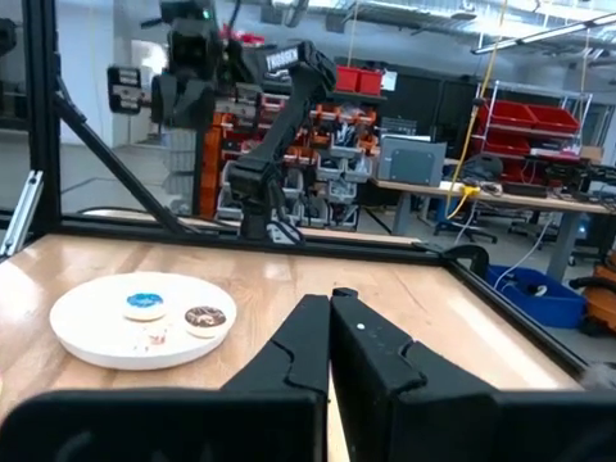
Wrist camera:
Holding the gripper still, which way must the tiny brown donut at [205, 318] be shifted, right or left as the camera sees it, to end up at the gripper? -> right
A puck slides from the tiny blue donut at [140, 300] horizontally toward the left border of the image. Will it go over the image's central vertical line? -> no
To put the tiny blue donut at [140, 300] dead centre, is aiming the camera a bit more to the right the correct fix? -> no
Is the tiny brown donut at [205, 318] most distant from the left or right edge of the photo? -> right
